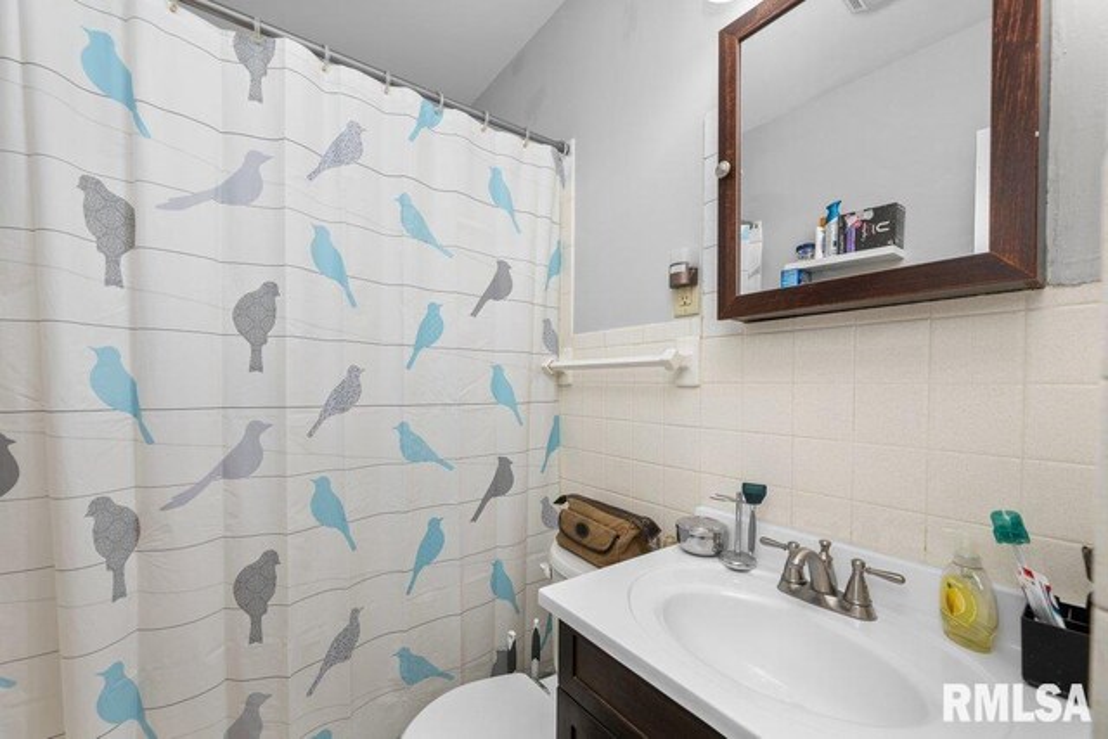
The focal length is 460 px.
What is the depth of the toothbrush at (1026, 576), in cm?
59.1
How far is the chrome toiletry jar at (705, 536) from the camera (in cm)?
99.7
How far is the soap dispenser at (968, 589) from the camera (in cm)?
66.9
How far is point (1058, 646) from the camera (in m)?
0.562
